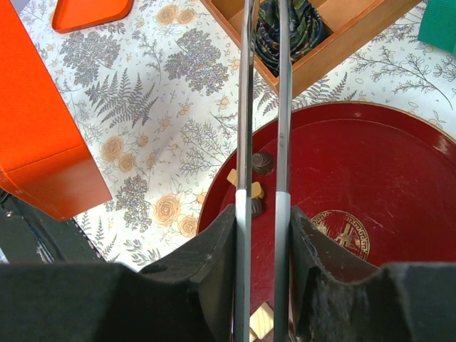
| the box @ (355, 18) horizontal side vs hand | Right. |
| the round red lacquered plate @ (391, 188) L/R of the jaws | Right. |
| the box @ (355, 18) depth along approach from the fingertips | 0.26 m. |
| the round red lacquered plate @ (391, 188) along-axis offset from the jaw tips | 0.11 m. |
